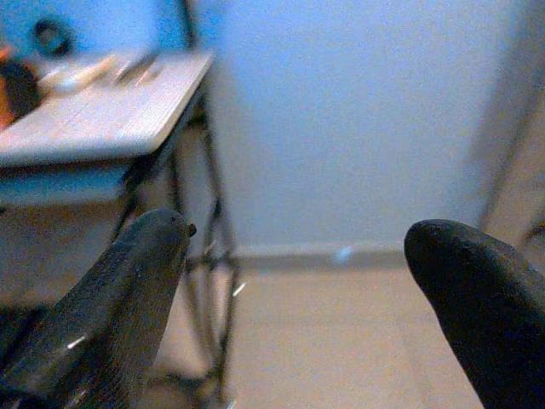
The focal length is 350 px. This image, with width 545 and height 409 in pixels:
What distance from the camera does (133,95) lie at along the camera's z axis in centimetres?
51.1

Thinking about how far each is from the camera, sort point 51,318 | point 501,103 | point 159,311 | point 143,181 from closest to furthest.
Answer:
1. point 51,318
2. point 159,311
3. point 143,181
4. point 501,103

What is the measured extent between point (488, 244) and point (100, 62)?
2.266 feet

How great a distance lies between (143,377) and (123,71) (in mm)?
624

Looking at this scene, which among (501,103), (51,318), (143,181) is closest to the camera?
(51,318)

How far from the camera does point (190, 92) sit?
0.539 m

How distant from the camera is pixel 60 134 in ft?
1.340

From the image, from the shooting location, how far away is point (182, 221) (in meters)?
0.097

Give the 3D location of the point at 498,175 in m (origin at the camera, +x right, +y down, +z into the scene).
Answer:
(0.579, -0.067, 0.879)

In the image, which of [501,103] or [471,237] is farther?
[501,103]

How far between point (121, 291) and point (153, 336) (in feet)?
0.060

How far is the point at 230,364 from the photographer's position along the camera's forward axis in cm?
85.7

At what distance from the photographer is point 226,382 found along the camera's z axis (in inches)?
32.57

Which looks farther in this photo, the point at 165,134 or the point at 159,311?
the point at 165,134

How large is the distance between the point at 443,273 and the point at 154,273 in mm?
68

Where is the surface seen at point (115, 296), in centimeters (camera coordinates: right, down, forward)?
(-2.8, 1.7, 6.1)

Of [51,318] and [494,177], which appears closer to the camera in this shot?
[51,318]

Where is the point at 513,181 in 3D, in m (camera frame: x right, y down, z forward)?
(0.611, -0.051, 0.870)

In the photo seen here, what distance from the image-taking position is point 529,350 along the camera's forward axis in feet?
0.201

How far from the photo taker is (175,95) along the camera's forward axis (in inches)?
20.04

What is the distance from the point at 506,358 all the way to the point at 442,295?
0.79 inches

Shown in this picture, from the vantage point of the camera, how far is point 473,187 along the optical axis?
90.3 cm
